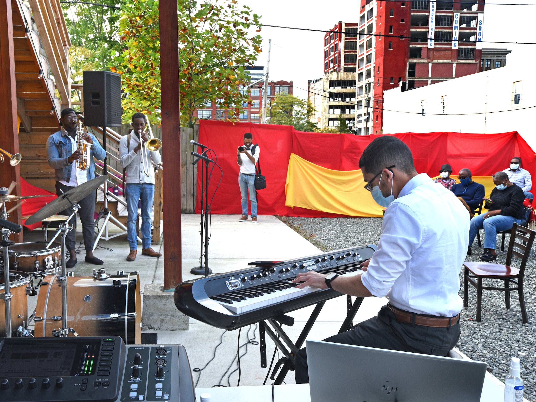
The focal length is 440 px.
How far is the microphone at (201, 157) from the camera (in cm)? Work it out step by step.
Edges: (192, 163), (214, 162)
Real size parallel to the image plane ~ 23.9 cm
Apparent size = sqrt((214 - 192)**2 + (163 - 162)**2) = 22 px
Distance = focal length * real size / apparent size = 440 * 23.9 / 22 = 478.0 cm
